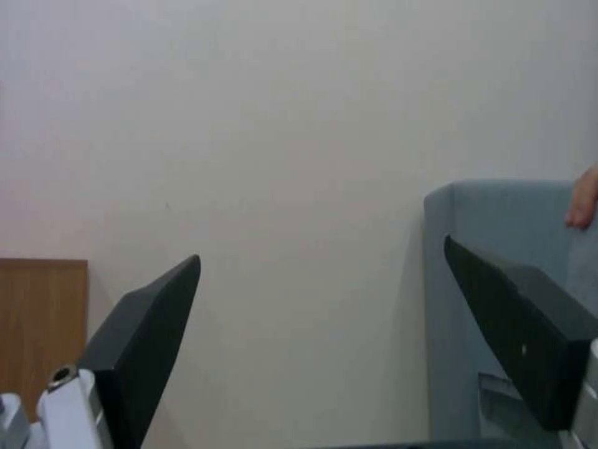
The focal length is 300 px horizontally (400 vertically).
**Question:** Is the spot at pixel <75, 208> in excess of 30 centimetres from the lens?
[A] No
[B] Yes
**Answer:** [B]

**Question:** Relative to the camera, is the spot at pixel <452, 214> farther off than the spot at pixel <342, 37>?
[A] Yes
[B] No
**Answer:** [B]

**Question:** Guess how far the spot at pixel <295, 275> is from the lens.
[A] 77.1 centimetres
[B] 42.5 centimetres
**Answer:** [A]

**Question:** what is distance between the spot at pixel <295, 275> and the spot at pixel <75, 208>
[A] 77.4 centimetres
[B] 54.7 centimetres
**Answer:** [B]

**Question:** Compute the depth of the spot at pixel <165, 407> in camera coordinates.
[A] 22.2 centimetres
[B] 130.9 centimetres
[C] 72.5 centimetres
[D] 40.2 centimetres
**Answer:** [C]

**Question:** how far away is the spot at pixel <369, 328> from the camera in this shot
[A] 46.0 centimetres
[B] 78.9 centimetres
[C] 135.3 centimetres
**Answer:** [B]

